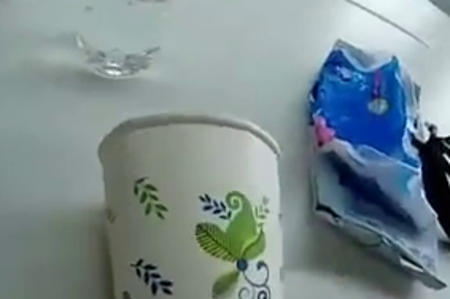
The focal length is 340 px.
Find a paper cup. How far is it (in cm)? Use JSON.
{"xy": [191, 180], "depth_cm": 9.4}
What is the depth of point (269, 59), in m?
0.260
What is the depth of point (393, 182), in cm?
16.9
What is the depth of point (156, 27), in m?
0.172
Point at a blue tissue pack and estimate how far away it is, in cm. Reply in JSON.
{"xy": [364, 97], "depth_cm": 23.0}
